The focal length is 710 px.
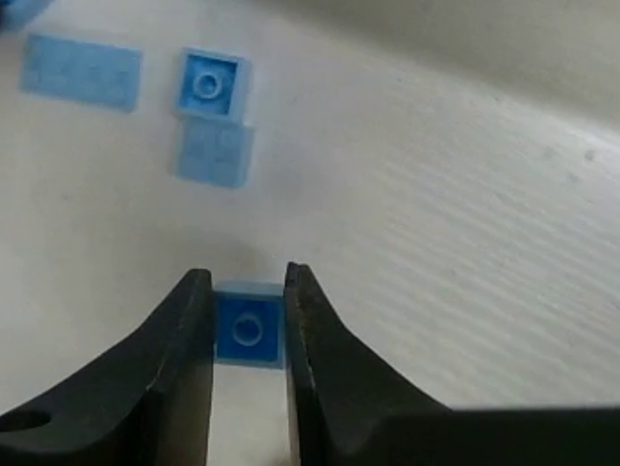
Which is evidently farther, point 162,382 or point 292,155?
point 292,155

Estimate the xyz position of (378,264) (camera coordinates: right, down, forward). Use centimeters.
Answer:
(1.7, 0.8, 17.8)

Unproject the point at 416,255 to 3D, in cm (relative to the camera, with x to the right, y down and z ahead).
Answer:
(2.6, 0.5, 17.7)

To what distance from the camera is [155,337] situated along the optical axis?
102 millimetres

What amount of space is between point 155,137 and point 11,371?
0.256ft

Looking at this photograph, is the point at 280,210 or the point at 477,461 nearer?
the point at 477,461

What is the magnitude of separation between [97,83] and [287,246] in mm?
65

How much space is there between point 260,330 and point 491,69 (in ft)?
0.27

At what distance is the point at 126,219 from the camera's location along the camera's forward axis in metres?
0.18

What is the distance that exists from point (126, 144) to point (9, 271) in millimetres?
49

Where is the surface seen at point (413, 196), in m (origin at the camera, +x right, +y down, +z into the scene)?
(0.025, -0.009, 0.175)

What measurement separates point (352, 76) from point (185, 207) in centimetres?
5.4

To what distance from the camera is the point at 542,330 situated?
0.18 m

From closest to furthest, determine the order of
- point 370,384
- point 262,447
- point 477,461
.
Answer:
point 477,461, point 370,384, point 262,447

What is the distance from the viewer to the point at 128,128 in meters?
0.18

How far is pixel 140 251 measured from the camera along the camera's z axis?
186mm

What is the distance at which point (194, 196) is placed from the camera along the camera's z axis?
0.18 metres

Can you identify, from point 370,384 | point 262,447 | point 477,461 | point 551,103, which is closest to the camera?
point 477,461

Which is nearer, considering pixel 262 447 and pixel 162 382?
pixel 162 382

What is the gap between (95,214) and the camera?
0.609 ft

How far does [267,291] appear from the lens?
5.79 inches

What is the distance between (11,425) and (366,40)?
0.13 m

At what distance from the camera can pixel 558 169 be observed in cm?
17.0
